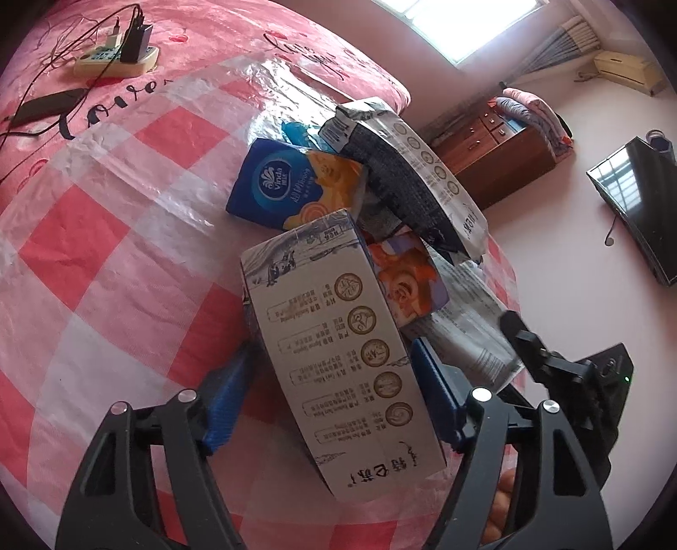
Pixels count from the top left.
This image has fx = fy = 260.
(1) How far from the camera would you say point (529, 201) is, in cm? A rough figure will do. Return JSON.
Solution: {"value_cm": 109}
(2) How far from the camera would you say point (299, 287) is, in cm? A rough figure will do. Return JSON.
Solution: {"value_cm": 10}
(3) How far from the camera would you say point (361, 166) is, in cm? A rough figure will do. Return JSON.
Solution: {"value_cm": 15}
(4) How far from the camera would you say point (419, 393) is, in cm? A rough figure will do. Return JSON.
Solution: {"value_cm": 9}
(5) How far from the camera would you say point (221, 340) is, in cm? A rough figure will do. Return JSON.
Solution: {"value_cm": 11}
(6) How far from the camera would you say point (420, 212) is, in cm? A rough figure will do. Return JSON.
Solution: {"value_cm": 15}
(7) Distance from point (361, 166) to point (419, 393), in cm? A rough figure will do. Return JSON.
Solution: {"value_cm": 13}
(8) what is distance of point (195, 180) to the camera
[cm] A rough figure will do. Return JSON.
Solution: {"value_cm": 14}
